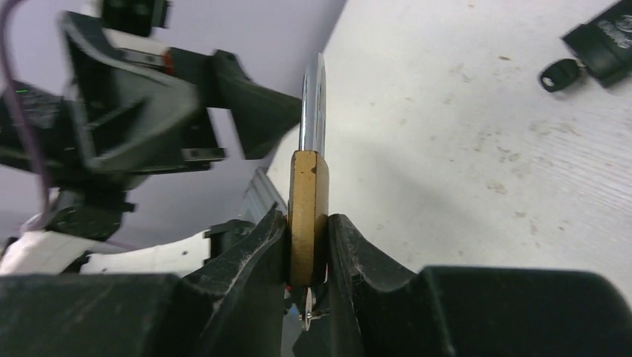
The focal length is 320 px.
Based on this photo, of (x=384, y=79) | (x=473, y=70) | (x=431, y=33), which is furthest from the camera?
(x=384, y=79)

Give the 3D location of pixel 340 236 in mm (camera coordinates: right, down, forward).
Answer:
(9, 20, 107)

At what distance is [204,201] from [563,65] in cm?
70.4

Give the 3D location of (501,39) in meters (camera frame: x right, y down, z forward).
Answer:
(0.204, -0.150, 0.348)

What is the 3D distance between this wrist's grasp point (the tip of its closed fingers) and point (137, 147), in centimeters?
10.1

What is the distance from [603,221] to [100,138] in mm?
350

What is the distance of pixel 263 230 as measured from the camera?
114 millimetres

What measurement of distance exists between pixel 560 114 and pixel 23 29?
72.6 centimetres

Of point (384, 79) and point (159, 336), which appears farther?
point (384, 79)

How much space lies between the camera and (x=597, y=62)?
24.7 cm

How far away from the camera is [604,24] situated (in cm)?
25.0

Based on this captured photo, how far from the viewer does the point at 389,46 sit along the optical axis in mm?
498

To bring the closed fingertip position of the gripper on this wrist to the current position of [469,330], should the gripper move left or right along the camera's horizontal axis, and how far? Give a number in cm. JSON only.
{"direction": "right", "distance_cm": 1.8}

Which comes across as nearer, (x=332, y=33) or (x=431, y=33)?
(x=431, y=33)

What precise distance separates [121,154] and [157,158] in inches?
1.31

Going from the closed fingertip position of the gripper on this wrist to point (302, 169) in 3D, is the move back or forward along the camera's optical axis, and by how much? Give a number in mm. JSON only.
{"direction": "back", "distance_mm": 30}

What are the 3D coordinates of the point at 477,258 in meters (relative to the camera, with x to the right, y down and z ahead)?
(0.159, 0.078, 0.312)

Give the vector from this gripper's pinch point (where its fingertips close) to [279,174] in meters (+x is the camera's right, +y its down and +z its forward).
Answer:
(-0.069, -0.026, 0.544)

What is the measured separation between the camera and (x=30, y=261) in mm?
362

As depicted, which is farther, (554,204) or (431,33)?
(431,33)

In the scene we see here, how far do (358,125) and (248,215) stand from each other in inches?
14.69

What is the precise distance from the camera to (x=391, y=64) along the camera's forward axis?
1.593ft

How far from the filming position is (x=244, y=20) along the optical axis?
61.9cm

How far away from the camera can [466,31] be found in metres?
0.388

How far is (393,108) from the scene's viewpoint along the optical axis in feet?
1.503

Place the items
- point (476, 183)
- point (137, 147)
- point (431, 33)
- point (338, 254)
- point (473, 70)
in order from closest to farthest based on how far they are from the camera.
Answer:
1. point (338, 254)
2. point (137, 147)
3. point (476, 183)
4. point (473, 70)
5. point (431, 33)

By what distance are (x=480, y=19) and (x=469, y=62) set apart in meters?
0.053
